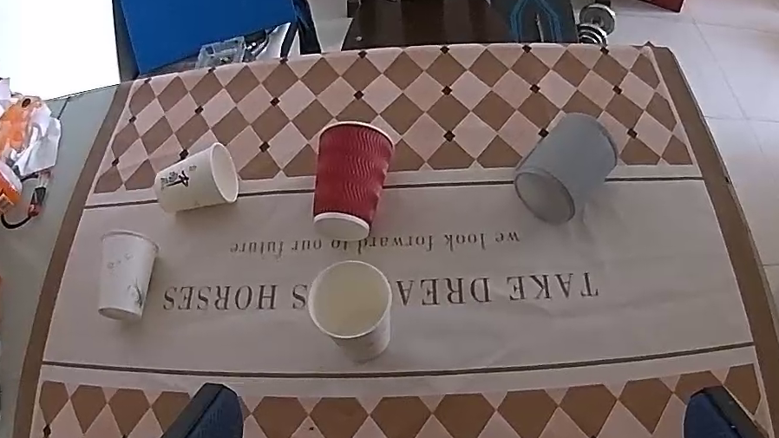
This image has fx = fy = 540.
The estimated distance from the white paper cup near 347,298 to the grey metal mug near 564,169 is 256 mm.
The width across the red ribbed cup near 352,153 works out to 74 mm.
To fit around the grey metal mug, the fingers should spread 79 mm.
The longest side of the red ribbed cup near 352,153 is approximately 126 mm.
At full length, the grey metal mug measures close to 125 mm.
